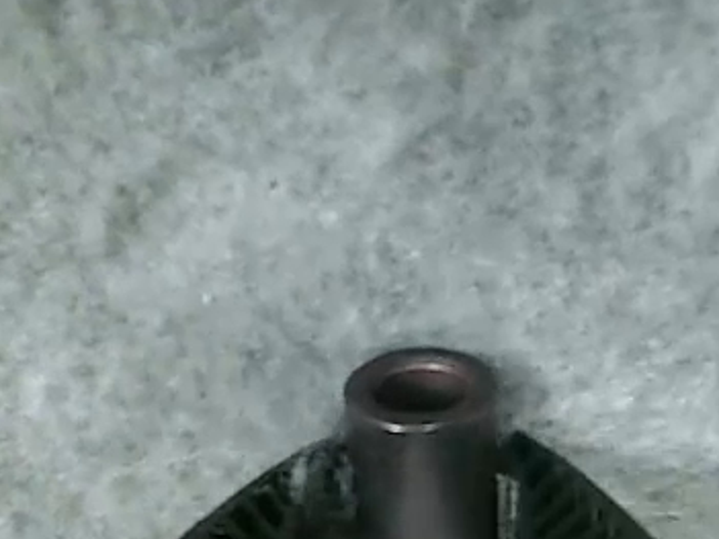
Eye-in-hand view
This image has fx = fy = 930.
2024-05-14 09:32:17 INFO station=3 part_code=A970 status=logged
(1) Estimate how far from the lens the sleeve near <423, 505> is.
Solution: ~0.104 meters
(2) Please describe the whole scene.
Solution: A dark, hollow cylinder with a round opening sits at the bottom of the view, with dark curved gripper parts on either side of it. Behind it is a mottled grey and white surface that looks like stone and is otherwise empty.
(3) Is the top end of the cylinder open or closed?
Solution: The top end of the cylinder is open.
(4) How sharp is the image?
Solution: Somewhat soft and blurry
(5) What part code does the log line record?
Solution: The log line records part code A970.
